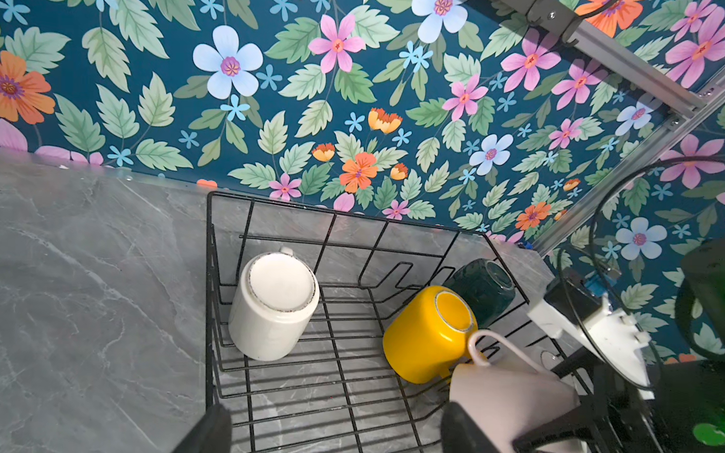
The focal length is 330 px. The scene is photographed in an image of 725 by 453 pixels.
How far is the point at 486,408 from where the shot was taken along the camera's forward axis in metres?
0.312

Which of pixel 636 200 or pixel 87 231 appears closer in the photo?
pixel 87 231

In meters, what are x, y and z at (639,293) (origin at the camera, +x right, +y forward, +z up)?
(0.617, 0.777, -0.142)

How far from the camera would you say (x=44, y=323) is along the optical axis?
29.9 centimetres

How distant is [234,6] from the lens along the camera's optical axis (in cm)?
39.5

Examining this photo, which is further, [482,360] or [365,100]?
[365,100]

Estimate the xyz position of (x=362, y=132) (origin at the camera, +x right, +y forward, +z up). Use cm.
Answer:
(-0.2, 55.9, 14.7)

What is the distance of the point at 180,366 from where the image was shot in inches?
12.96

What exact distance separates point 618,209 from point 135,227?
0.995 m

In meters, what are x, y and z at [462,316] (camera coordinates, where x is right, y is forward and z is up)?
(0.113, 0.388, -0.098)

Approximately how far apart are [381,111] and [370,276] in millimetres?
256

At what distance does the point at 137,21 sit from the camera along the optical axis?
0.375 meters

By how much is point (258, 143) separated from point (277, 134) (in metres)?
0.033

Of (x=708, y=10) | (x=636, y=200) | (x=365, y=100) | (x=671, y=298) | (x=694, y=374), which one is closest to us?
(x=694, y=374)

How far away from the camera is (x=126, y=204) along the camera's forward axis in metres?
0.428

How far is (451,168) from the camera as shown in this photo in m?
0.670

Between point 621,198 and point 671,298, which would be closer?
point 671,298

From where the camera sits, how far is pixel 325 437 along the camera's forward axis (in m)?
0.349

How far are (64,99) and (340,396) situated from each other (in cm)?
49.3

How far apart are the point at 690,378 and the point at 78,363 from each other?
1.628 feet

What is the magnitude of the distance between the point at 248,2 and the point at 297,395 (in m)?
0.439

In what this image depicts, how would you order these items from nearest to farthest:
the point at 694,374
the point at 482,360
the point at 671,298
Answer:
the point at 694,374 → the point at 482,360 → the point at 671,298

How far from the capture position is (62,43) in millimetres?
366
